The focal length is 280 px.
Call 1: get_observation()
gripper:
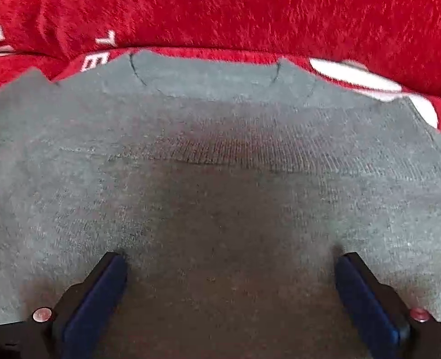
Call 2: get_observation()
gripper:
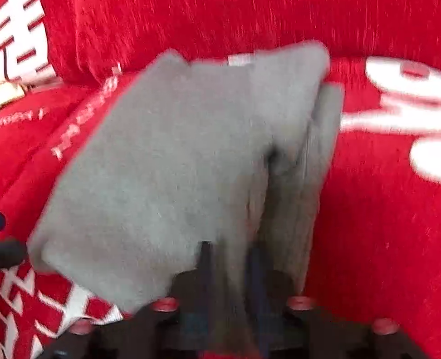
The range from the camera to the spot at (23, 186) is 12.3 in.
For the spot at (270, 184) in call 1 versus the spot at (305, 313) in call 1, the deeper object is the spot at (270, 184) in call 1.
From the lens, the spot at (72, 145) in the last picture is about 13.0 in away.
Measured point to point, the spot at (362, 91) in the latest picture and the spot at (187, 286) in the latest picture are 11.1 in apart.
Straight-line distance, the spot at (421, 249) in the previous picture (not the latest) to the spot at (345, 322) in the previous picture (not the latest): 2.3 in.
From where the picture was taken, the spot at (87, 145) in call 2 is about 8.6 in away.
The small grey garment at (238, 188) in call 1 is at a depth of 5.2 in.
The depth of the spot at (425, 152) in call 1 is 5.8 in.
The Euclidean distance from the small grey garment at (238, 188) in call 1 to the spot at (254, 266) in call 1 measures 1.5 in.
